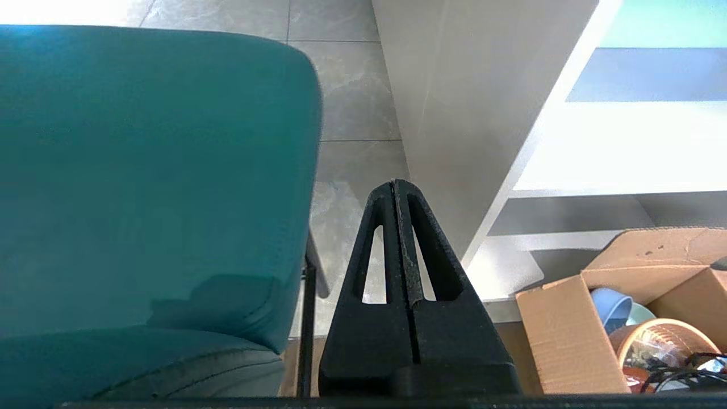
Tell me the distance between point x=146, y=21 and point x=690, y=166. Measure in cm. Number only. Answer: 182.4
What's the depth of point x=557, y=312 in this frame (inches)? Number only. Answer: 26.6
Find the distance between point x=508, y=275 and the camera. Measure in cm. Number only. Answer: 76.2
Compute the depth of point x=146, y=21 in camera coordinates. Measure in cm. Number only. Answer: 149.5
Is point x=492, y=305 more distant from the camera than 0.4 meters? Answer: Yep.
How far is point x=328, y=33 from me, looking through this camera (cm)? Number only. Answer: 151.1
